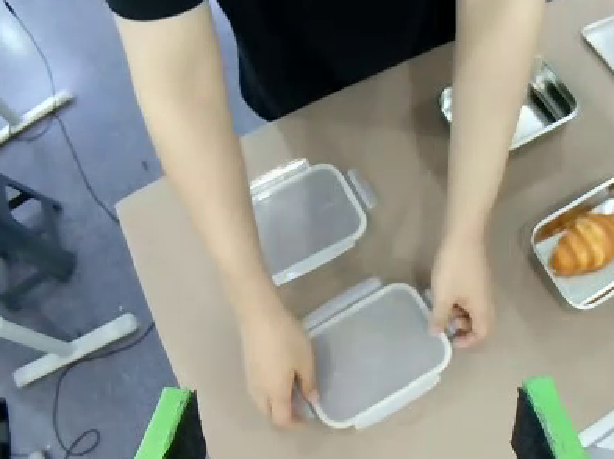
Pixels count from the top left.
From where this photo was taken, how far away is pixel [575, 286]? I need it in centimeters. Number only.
69
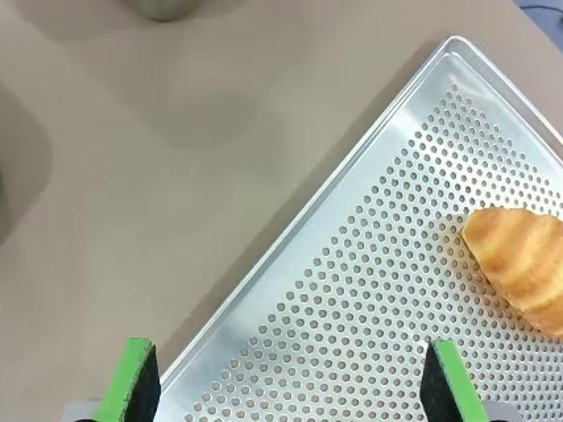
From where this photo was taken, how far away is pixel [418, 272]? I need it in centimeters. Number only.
28
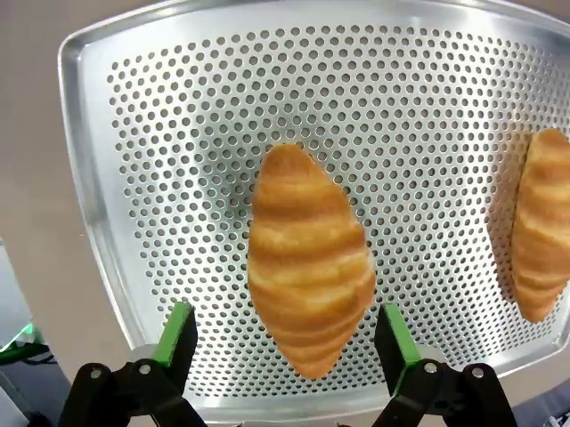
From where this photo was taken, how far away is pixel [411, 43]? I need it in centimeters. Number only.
15
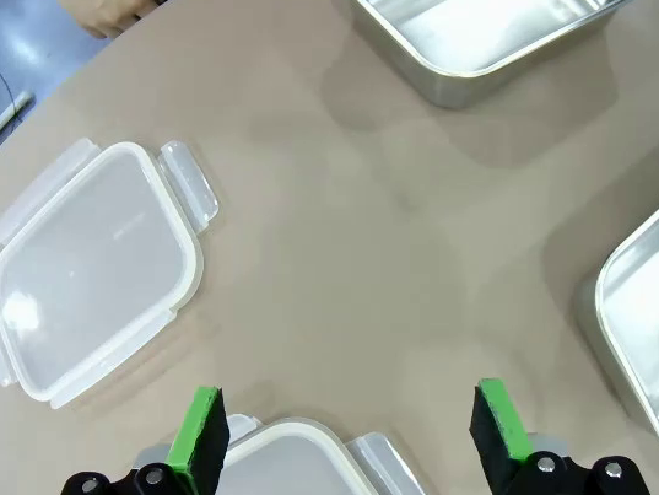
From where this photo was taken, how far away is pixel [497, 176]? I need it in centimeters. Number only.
25
